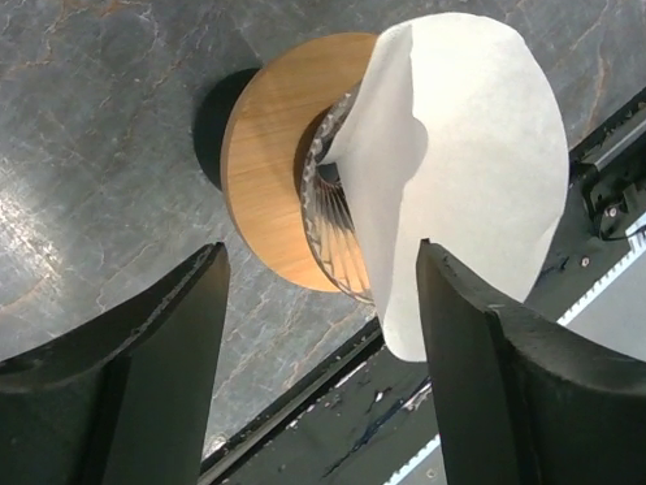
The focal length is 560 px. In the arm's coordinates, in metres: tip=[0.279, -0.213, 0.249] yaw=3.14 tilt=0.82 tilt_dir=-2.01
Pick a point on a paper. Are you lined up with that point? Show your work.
Paper: at (447, 151)
Spot straight below the gripper: (230, 197)
Gap right in the picture ≈ 0.050 m
Gap up in the picture ≈ 0.024 m
Picture right, in the arm's axes = (cos(yaw), sin(yaw)) = (cos(3.14), sin(3.14)) = (-1.000, 0.002)
Picture up, in the arm's axes = (-sin(yaw), cos(yaw)) = (-0.002, -1.000)
Move = gap right × picture right + gap up × picture up = 0.050 × (-1.000, 0.002) + 0.024 × (-0.002, -1.000) = (-0.050, -0.024) m
Target = tip + move = (0.279, -0.213) + (-0.050, -0.024) = (0.229, -0.237) m
Distance to move = √((-0.050)² + (-0.024)²) = 0.055 m
Lined up (within 0.02 m)? 0.055 ≥ 0.02, so no
